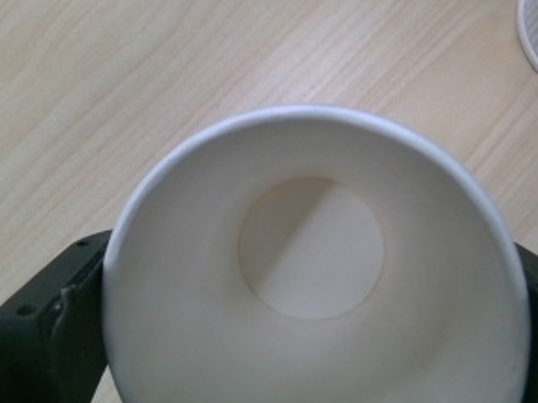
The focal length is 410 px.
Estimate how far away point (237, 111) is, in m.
0.18
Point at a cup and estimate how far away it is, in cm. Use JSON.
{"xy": [308, 276], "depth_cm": 12.9}
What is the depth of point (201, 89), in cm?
18.1
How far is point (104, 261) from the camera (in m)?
0.08
